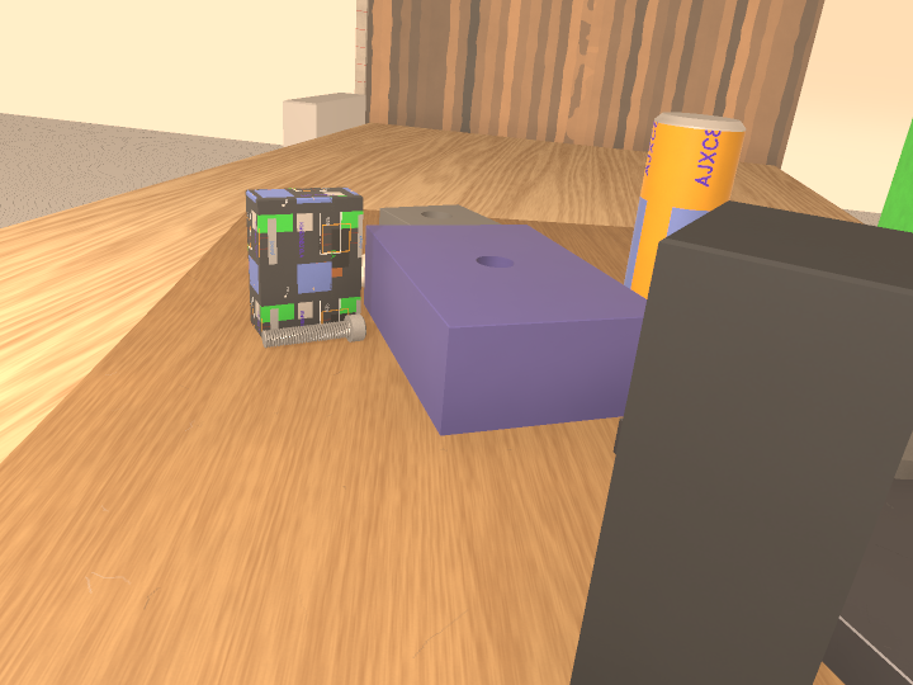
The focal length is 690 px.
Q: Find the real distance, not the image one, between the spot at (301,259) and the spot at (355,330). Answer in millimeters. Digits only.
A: 50
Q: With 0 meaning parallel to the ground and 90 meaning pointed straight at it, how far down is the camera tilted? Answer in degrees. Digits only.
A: 23
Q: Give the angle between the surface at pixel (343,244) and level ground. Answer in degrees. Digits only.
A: 90
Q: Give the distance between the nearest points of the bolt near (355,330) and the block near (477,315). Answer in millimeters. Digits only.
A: 12
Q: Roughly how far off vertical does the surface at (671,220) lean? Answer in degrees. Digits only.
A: 0
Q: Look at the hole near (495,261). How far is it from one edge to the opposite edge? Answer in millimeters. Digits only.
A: 22
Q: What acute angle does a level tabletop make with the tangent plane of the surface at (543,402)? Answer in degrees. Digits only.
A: 90
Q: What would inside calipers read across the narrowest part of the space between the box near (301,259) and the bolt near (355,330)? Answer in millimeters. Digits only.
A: 9
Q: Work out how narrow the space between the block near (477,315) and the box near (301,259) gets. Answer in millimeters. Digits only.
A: 10
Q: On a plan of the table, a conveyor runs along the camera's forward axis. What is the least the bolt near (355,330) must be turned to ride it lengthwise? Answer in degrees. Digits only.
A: 59
